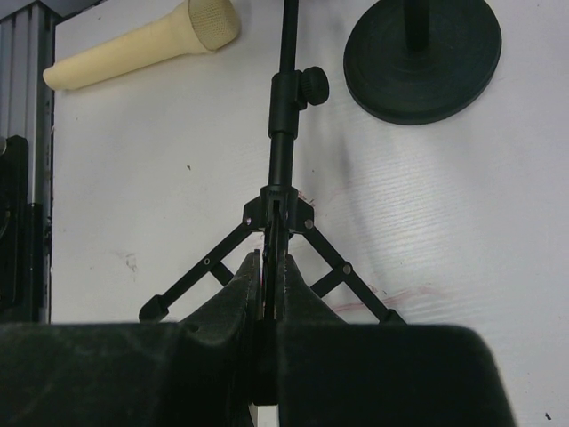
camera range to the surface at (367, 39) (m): 0.278
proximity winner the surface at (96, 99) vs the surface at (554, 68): surface at (554, 68)
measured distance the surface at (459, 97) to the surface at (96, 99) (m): 0.369
